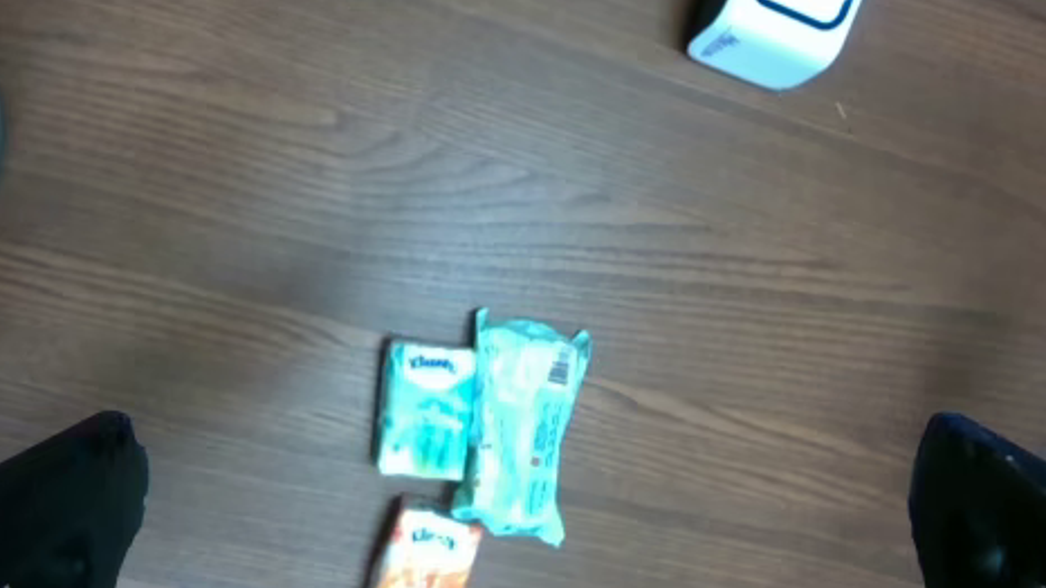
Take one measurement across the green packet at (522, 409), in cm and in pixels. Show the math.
Physical span ≈ 12.5 cm
Edges: (505, 535), (535, 322)
Apparent span = √((535 − 505)² + (535 − 322)²) = 215 px
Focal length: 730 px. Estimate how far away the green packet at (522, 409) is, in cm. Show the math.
Depth = focal length × physical span / apparent span = 730 × 12.5 / 215 = 42.4 cm
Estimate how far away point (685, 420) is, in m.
0.49
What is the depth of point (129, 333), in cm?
40.8
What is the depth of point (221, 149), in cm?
43.0
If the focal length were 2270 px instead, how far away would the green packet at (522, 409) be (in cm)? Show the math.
Depth = focal length × physical span / apparent span = 2270 × 12.5 / 215 = 132.0 cm
